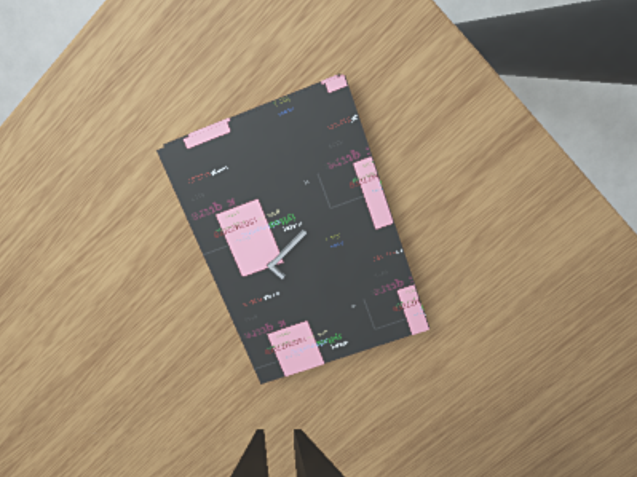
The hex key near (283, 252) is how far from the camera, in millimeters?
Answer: 347 millimetres
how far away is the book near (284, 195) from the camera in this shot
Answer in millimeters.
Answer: 337 millimetres
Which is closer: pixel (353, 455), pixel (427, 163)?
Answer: pixel (427, 163)
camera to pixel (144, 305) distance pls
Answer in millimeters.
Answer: 379 millimetres
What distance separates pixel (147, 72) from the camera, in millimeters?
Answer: 323 millimetres
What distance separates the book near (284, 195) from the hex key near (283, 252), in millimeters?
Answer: 39 millimetres
